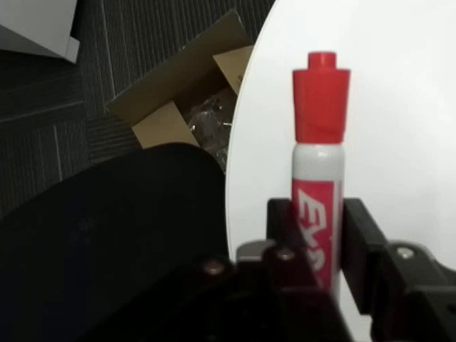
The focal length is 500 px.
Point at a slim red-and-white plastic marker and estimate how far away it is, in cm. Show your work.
Position in the image: (320, 81)
Opposite edges: (292, 172), (343, 175)
Size in pixels = sqrt((343 - 292)^2 + (175 - 172)^2) = 51 px
True size ≈ 1.6 cm
Distance from the camera = focal length * true size / size in pixels = 500 * 1.6 / 51 = 15.7 cm
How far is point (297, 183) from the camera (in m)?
0.157
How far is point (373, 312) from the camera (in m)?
0.133
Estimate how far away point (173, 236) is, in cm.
64.4
